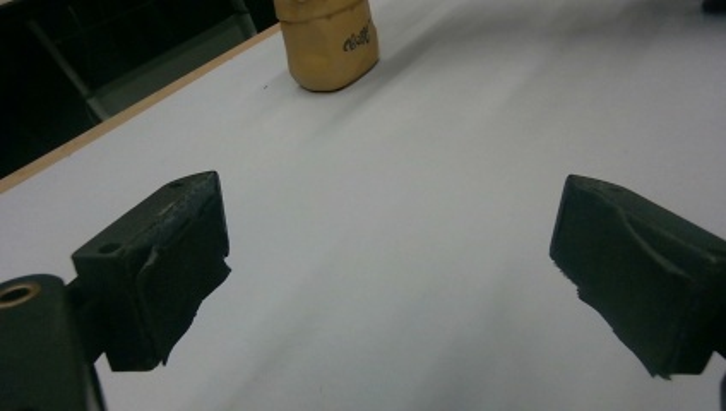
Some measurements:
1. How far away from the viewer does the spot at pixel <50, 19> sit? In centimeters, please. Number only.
128.2
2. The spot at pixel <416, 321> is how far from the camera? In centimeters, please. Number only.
15.4
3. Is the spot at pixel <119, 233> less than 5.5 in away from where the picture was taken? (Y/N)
Y
